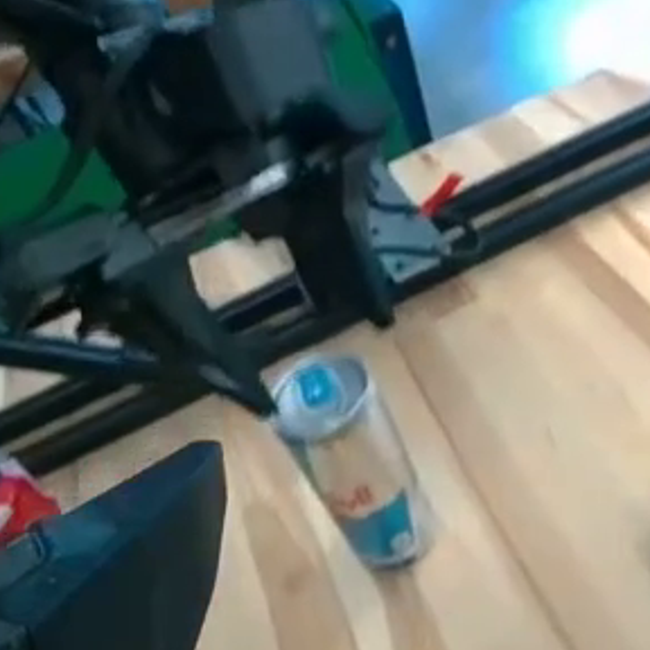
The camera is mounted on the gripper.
From the image, the width of the can at (337, 429) is estimated at 48 mm.
